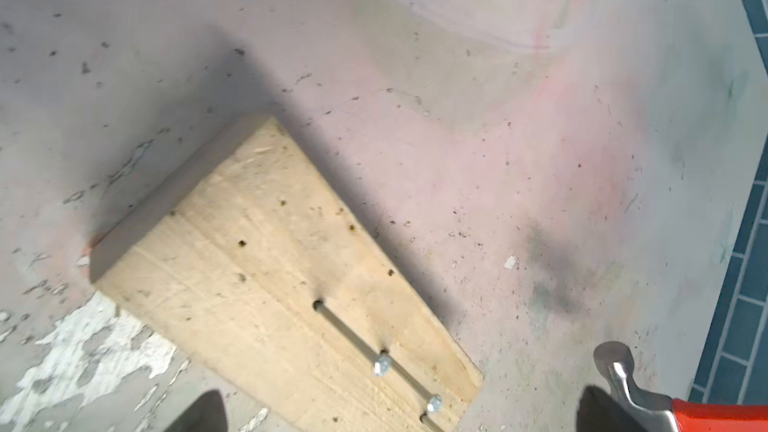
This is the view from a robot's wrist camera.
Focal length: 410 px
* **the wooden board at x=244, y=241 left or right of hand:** left
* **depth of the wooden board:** 15.4cm
